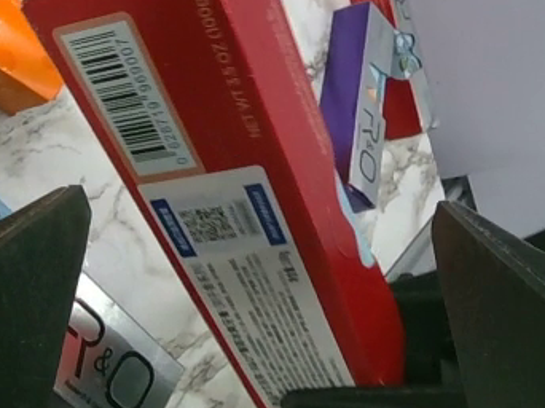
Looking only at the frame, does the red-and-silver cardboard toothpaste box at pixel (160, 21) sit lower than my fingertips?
No.
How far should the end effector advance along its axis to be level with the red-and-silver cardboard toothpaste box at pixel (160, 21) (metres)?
0.025 m.
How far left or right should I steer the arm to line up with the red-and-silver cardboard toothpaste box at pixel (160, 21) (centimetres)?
2.0 cm left.
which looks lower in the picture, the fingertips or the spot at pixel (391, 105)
The fingertips.
